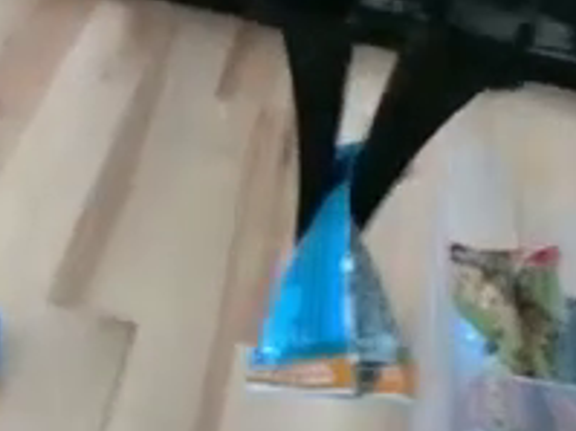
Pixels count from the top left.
* **nearest to cam (the spot at (545, 316)|the spot at (345, 59)):** The spot at (345, 59).
* **camera-to-spot at (568, 183) distance:** 55.3 centimeters.
* **the spot at (464, 267) depth (from camera):** 43.4 centimeters.
* **direct distance the spot at (545, 316)–the spot at (464, 267):** 4.4 centimeters.
* **the spot at (461, 59)/the spot at (198, 270) closer to camera:** The spot at (461, 59).
* **the spot at (285, 117) camera depth:** 55.7 centimeters.
